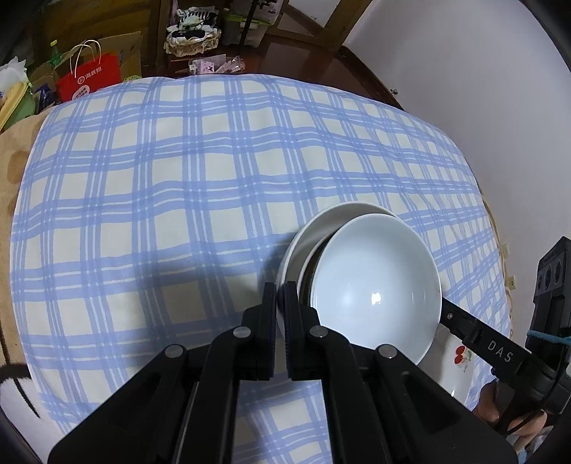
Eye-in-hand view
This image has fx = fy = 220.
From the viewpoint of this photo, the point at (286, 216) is 195 millimeters away.
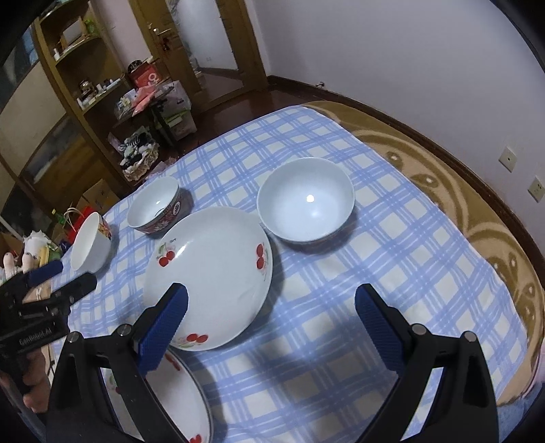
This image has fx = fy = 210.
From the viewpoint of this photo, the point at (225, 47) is 1648 millimeters away.
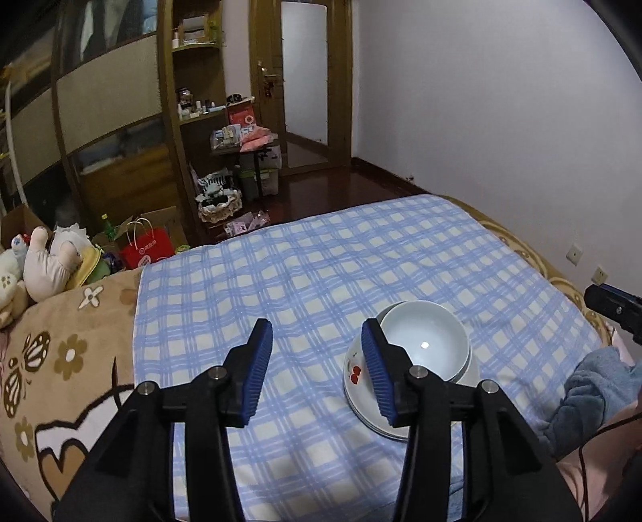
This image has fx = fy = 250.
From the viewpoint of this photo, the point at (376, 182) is 2095 millimeters away.
